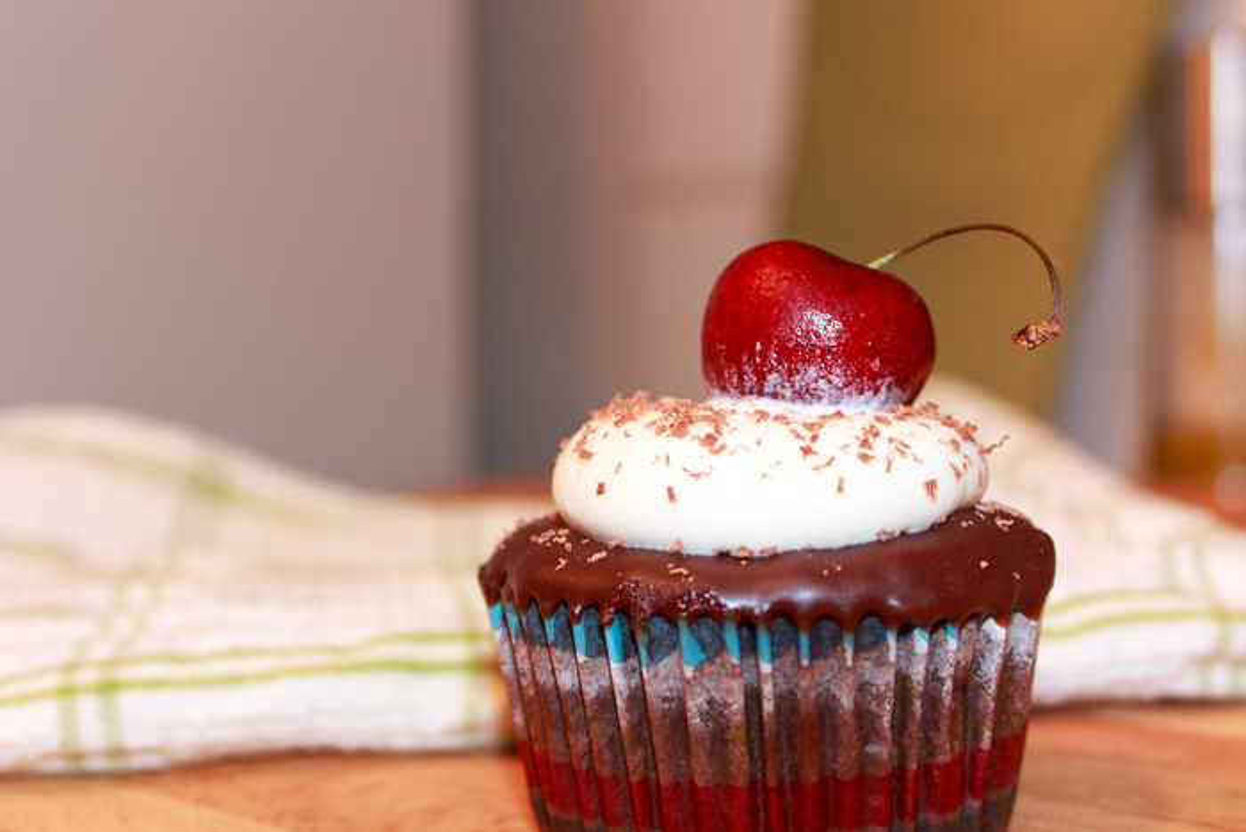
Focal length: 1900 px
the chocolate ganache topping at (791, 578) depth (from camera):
8.5 in
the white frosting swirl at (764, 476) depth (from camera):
8.6 in
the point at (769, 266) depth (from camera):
9.3 in
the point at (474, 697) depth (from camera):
11.1 in
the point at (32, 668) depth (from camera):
11.1 in
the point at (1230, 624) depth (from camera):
11.3 in
